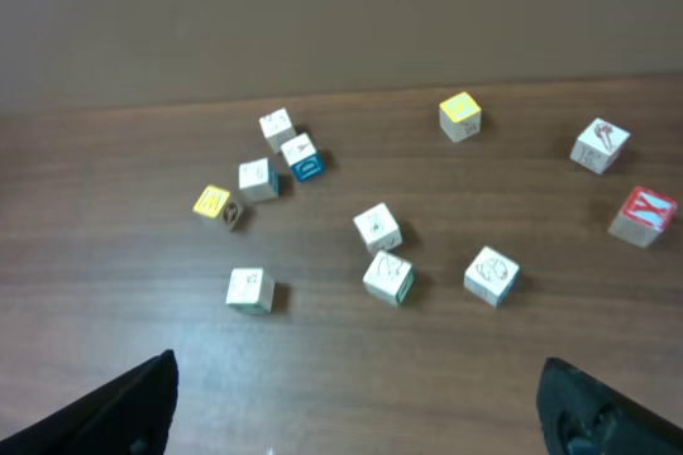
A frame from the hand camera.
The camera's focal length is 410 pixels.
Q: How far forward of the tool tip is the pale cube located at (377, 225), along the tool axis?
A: 244 millimeters
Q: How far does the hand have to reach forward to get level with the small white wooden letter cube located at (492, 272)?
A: 196 millimeters
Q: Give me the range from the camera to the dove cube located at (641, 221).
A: 304 millimeters
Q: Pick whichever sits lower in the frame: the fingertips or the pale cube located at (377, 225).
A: The fingertips
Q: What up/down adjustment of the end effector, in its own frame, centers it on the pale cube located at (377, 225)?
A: Down 72 millimeters
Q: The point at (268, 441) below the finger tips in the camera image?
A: Yes
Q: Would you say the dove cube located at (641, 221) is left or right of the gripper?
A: Right
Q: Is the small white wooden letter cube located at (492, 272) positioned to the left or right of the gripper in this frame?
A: Right
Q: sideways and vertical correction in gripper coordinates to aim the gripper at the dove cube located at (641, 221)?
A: Right 211 millimeters and down 52 millimeters
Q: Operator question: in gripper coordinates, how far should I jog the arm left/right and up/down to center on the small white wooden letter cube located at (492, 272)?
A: Right 100 millimeters and down 88 millimeters
